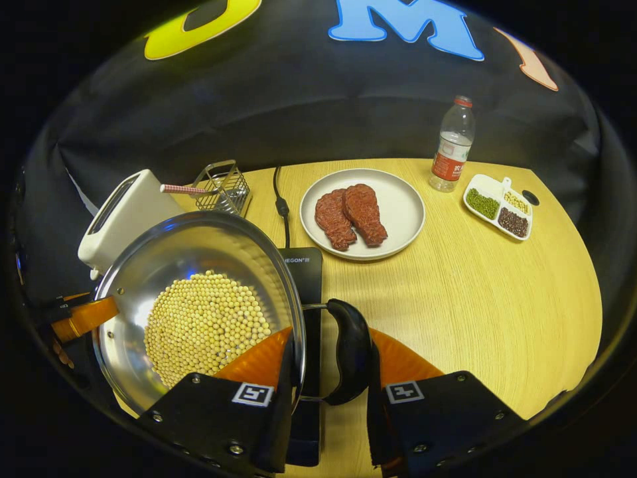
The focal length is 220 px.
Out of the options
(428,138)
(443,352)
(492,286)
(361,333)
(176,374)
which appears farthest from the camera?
(428,138)

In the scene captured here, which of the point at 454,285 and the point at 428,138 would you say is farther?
the point at 428,138

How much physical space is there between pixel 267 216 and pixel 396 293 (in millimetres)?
265

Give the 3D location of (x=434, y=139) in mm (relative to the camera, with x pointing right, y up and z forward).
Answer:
(274, 271, 400)

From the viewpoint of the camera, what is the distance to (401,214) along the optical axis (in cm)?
34.1

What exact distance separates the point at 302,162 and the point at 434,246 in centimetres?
36.6

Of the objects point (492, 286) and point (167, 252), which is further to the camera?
point (492, 286)

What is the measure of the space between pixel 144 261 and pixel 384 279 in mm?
318

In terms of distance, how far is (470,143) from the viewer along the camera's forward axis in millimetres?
266

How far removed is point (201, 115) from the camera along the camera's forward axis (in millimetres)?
323

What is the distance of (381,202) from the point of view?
366mm

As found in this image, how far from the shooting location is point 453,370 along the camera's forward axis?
17.5 cm

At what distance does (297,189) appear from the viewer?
16.62 inches

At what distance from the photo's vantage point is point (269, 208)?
39.3cm

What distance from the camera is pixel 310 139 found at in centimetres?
43.1

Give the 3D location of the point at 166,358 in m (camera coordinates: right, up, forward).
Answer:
(-0.163, -0.141, 0.147)

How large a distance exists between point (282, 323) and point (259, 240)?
78 mm

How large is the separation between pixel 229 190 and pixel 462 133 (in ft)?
1.482

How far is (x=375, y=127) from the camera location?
0.397 m

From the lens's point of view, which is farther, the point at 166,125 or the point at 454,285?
the point at 166,125

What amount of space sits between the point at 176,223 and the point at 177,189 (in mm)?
116

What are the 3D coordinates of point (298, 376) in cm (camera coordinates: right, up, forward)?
(-1.1, -8.2, 9.1)

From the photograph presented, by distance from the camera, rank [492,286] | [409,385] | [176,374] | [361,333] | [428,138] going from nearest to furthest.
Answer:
[409,385]
[361,333]
[176,374]
[492,286]
[428,138]
